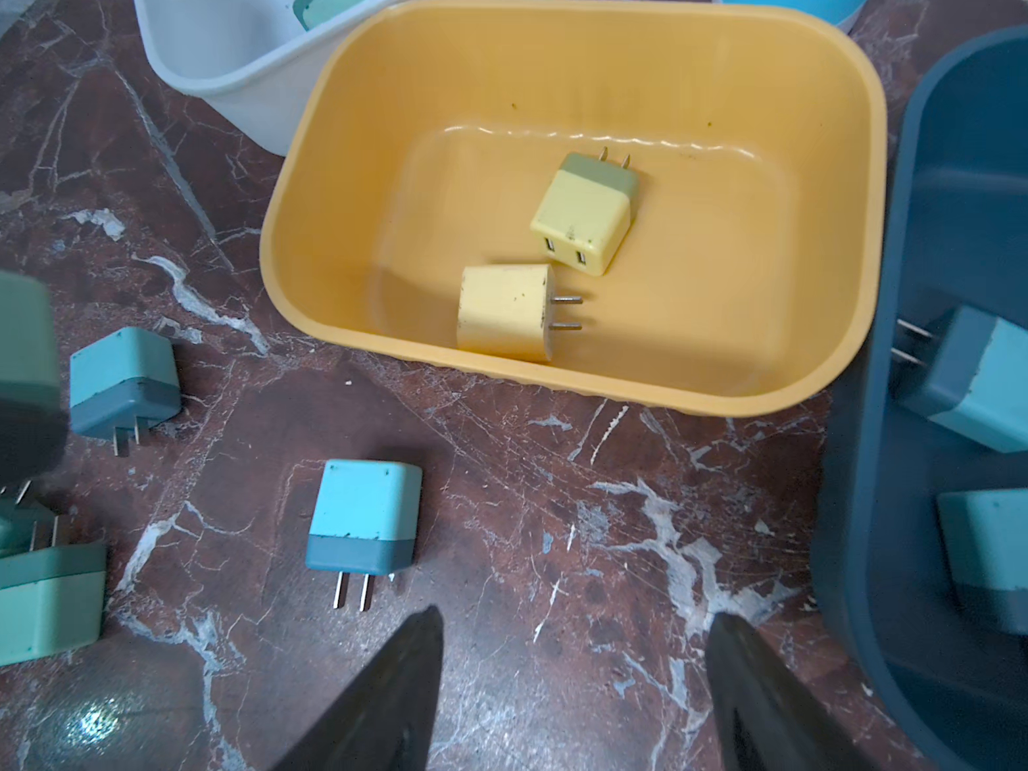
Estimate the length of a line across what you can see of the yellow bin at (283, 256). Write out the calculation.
True size ≈ 24.5 cm
Edges: (282, 168), (882, 225)
Apparent size = √((882 - 282)² + (225 - 168)²) = 603 px
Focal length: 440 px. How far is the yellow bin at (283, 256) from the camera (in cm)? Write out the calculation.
Distance = focal length · true size / apparent size = 440 · 24.5 / 603 = 17.9 cm
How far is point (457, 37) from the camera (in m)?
0.220
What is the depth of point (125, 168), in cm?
30.3
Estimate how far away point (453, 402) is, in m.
0.232
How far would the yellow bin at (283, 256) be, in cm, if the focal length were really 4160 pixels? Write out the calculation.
Distance = focal length · true size / apparent size = 4160 · 24.5 / 603 = 169.0 cm
